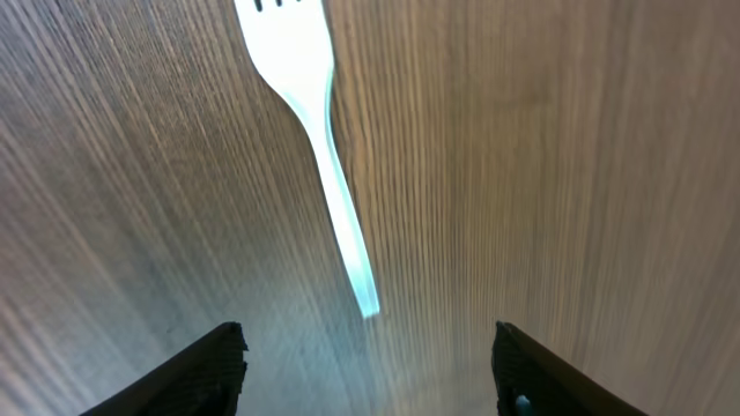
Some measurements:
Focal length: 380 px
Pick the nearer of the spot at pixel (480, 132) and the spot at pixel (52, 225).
spot at pixel (52, 225)
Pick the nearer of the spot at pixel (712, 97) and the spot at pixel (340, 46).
spot at pixel (340, 46)
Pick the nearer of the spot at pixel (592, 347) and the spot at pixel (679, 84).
spot at pixel (679, 84)
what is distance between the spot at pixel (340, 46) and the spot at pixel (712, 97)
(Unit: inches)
9.2
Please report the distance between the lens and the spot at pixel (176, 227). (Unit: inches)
5.4
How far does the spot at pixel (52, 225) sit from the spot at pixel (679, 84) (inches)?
11.8
